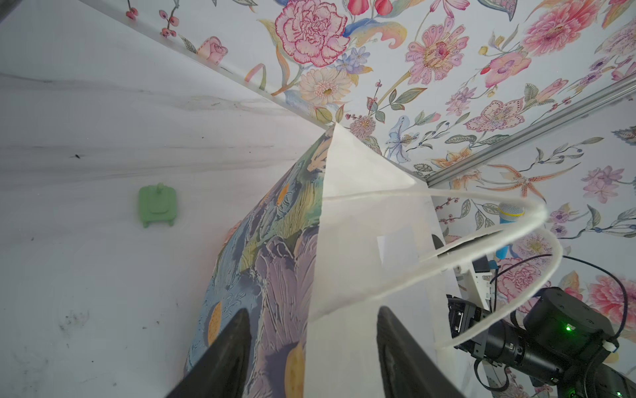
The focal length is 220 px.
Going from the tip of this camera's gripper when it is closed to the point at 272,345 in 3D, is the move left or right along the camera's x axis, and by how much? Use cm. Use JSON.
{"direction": "left", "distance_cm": 2.2}

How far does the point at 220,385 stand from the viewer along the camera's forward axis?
0.07 metres

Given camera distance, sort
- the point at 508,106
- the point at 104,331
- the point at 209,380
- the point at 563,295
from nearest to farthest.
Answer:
the point at 209,380 → the point at 104,331 → the point at 563,295 → the point at 508,106

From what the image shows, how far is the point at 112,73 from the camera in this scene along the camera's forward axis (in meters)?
0.35

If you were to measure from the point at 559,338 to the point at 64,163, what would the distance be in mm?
664

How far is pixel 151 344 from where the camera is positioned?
0.855ft

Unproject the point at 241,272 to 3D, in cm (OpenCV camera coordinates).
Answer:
(-6.3, 6.3, 19.3)

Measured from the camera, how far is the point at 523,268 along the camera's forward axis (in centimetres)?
70.1

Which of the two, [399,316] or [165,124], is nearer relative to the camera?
[399,316]

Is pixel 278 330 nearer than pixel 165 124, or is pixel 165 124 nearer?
pixel 278 330

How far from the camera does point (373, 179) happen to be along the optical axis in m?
0.22

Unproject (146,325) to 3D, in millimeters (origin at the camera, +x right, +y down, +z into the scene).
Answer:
(-200, 146, 264)

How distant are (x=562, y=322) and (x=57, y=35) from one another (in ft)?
2.59

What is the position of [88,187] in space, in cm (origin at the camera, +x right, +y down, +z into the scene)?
(-28.5, -0.7, 28.0)

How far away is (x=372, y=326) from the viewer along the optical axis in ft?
0.78

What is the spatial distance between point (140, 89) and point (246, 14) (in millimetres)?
240

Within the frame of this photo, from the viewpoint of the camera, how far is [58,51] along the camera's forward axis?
316 millimetres

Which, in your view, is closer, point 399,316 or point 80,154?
point 399,316

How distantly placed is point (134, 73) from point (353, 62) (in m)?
0.44

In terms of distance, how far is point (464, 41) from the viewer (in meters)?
0.52

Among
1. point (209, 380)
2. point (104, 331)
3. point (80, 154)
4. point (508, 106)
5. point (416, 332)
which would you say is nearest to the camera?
point (209, 380)

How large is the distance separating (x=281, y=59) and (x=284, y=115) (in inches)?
4.61

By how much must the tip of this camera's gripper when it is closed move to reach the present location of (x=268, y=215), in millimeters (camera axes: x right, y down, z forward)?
(-40, -33, 102)

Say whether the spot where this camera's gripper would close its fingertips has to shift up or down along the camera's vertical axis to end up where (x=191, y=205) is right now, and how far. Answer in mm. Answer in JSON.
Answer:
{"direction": "up", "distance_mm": 33}

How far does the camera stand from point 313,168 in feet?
0.53

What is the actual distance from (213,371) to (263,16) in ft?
1.78

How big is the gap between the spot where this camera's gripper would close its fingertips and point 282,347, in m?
0.04
